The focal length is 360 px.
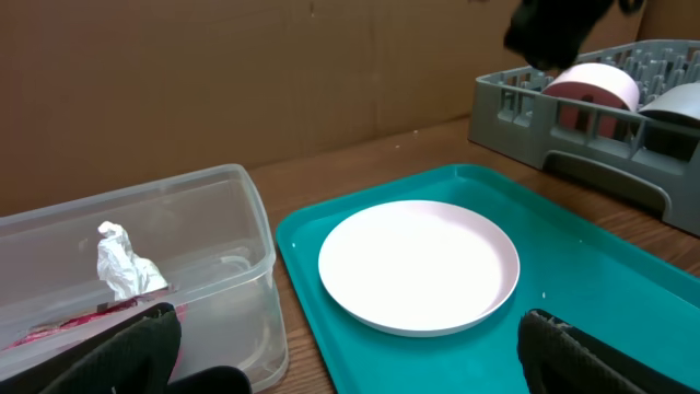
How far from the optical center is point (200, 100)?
0.53 m

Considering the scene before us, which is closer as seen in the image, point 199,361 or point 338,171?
point 199,361

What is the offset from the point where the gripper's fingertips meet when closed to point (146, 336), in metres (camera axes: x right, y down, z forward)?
(-0.045, -0.002, -0.016)

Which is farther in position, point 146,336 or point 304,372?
point 304,372

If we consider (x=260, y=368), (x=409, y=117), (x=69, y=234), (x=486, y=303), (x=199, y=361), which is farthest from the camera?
(x=409, y=117)

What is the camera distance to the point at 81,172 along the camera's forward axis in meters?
0.52

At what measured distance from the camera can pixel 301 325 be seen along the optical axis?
0.31m

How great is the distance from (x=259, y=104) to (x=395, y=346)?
43.2 cm

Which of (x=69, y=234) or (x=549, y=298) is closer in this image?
(x=549, y=298)

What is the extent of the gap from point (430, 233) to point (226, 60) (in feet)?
1.27

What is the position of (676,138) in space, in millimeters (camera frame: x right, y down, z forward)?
(333, -61, 360)

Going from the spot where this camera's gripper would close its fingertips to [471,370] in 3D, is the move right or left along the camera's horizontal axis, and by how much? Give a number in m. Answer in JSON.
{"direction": "right", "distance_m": 0.089}

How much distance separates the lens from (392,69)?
0.62 m

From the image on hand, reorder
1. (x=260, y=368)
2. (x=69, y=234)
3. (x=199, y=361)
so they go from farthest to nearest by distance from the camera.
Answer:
(x=69, y=234), (x=260, y=368), (x=199, y=361)

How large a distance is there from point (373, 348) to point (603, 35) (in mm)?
869

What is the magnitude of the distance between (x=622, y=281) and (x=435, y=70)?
0.47 meters

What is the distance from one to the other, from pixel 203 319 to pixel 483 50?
67.0cm

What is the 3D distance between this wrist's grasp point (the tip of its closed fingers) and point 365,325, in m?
0.22

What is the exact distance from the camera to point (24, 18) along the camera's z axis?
427 mm

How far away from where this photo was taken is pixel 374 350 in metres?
0.28

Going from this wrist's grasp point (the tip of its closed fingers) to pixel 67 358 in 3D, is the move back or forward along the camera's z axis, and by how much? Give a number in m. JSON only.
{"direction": "back", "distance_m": 0.032}

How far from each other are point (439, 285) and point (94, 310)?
33.1 cm

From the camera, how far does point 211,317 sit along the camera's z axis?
0.21 m

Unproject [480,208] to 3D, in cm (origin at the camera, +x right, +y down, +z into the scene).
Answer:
(15.7, 1.2, 42.9)

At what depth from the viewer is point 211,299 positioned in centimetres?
20.9

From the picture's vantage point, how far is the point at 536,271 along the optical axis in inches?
13.05

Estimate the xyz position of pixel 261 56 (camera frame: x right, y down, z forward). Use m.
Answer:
(-0.134, -0.214, 0.535)
